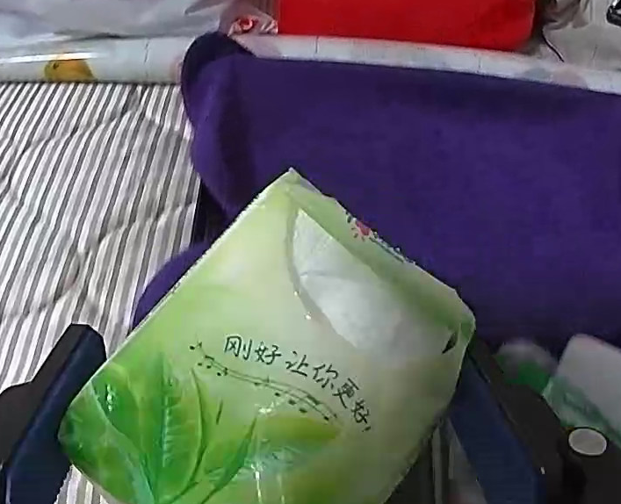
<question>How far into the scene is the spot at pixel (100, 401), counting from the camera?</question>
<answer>Around 8.1 cm.</answer>
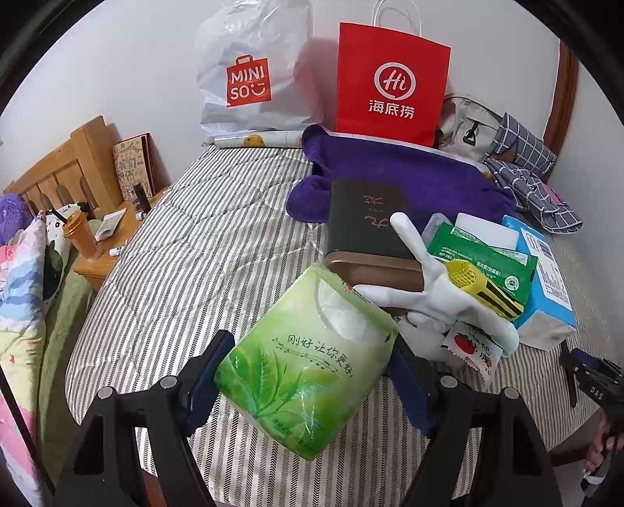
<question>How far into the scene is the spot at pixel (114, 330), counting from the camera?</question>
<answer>Around 18.2 cm.</answer>
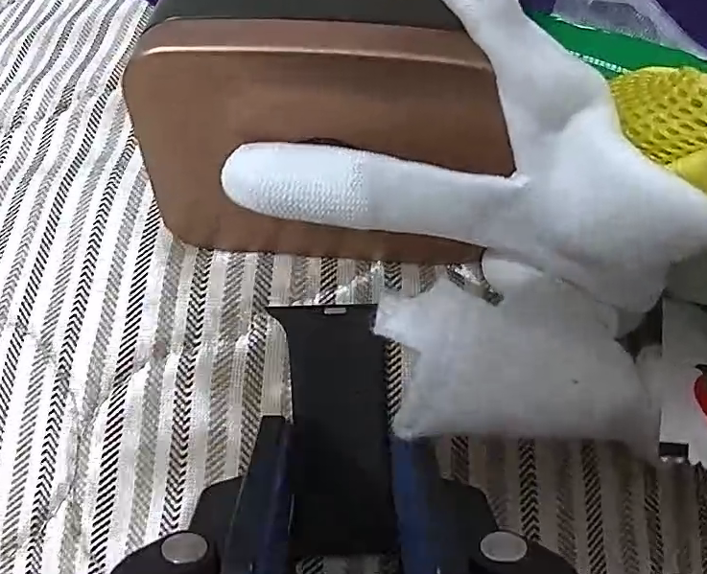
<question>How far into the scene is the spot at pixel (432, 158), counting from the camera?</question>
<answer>Around 11.8 cm.</answer>
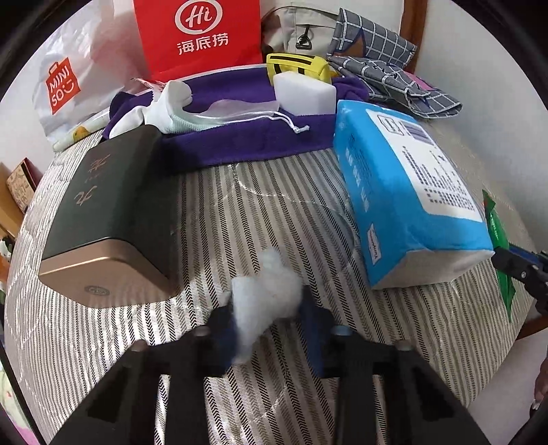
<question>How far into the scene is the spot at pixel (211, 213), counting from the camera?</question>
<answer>Around 16.1 cm.</answer>
